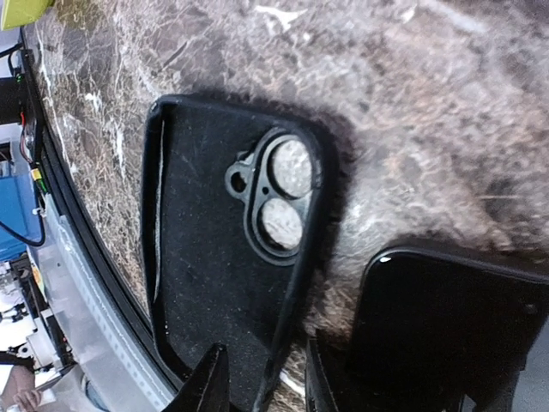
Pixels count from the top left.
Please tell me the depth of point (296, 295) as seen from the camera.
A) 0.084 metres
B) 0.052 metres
A

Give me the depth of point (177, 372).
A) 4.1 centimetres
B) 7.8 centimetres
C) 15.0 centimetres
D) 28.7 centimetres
C

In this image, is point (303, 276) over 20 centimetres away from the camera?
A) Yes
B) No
B

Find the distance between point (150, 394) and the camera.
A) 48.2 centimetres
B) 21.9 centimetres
B

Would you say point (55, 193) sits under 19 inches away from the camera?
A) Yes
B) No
A

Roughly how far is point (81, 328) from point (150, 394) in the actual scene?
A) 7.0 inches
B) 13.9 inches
A

